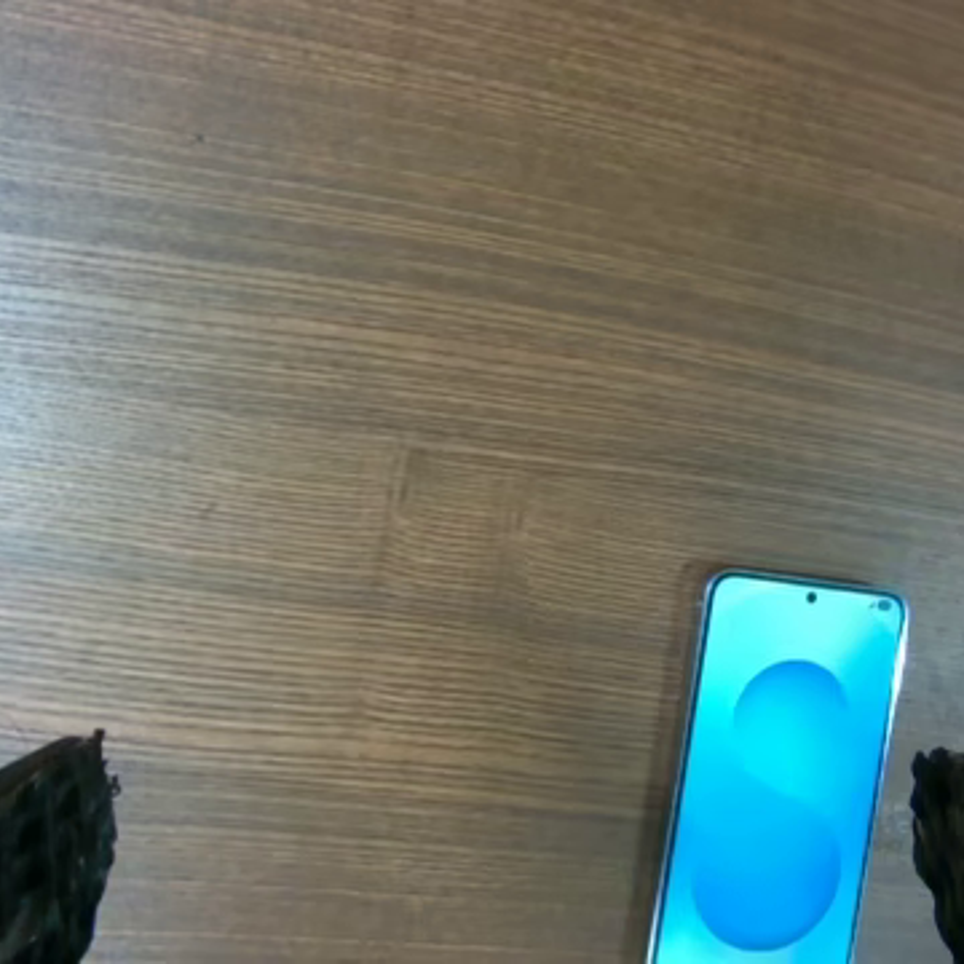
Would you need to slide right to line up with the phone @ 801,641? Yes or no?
yes
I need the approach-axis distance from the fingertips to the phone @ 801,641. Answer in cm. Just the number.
15.7
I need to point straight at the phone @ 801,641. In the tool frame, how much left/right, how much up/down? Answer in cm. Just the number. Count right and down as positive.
(8.7, 9.5)
